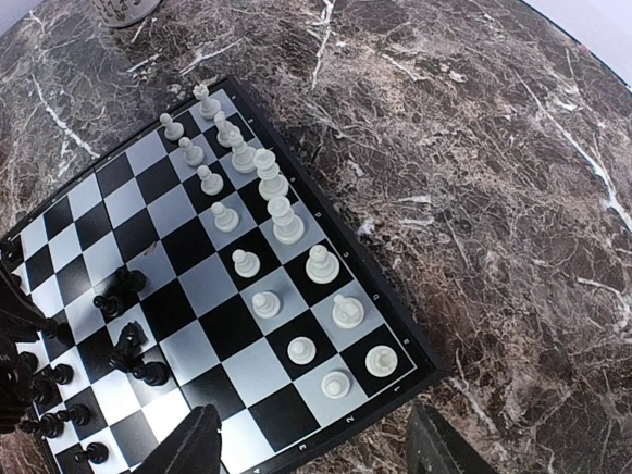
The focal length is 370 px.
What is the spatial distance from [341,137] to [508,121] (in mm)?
140

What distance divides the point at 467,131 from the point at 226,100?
192 millimetres

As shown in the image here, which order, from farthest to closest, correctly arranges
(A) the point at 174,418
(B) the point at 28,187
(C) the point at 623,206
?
(B) the point at 28,187 → (C) the point at 623,206 → (A) the point at 174,418

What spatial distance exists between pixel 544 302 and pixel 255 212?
0.672 ft

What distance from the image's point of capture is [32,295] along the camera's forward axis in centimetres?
23.9

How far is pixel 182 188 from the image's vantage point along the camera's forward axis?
0.835 feet

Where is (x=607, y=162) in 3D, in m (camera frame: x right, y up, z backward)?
(0.249, 0.063, -0.247)

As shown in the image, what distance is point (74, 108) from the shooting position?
32.9cm

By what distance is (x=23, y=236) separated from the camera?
0.26 meters

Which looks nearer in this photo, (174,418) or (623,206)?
(174,418)

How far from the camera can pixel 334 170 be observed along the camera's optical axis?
267 mm

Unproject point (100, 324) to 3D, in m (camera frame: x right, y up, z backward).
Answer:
(-0.150, -0.061, -0.225)

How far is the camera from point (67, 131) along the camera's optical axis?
318 millimetres

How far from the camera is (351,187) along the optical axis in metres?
0.26

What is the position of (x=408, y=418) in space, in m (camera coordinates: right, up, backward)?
(0.056, -0.110, -0.204)

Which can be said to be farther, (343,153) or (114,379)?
(343,153)

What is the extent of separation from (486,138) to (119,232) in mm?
288

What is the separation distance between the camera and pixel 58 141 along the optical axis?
315 millimetres

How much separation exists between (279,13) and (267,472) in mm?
400

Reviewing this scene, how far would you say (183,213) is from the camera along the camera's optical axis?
24.7 centimetres

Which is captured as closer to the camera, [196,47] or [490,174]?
[490,174]

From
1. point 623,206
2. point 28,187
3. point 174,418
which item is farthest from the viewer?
point 28,187

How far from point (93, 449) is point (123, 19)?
0.45 m
